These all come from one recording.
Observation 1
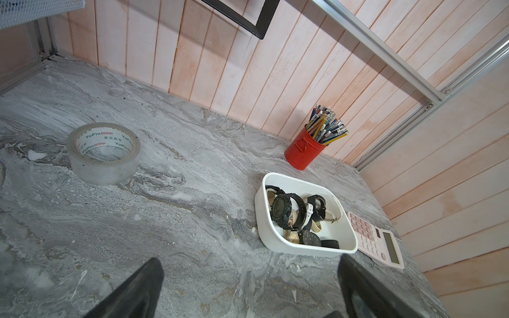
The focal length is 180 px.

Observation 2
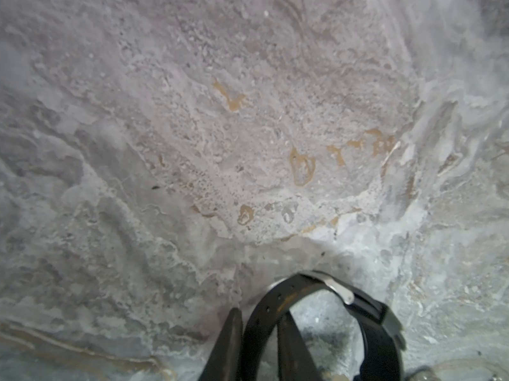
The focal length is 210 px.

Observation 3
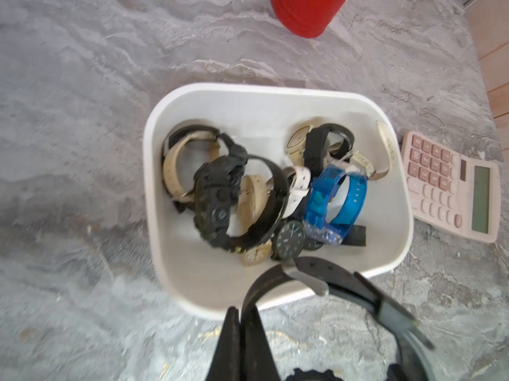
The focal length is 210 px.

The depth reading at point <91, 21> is 20.2 cm.
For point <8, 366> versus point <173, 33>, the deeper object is point <173, 33>.
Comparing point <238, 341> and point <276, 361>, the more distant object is point <276, 361>.
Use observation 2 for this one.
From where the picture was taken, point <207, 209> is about 9.3 cm away.
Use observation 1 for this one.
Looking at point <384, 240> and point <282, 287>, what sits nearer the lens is point <282, 287>.
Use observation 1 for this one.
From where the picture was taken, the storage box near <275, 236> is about 31.6 cm away.
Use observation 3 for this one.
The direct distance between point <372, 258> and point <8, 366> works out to 30.7 cm.
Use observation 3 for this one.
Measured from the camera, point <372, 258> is 21.4 cm away.
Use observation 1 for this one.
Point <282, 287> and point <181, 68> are 57.9 cm apart.
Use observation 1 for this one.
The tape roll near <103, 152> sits 33.0 cm from the camera.
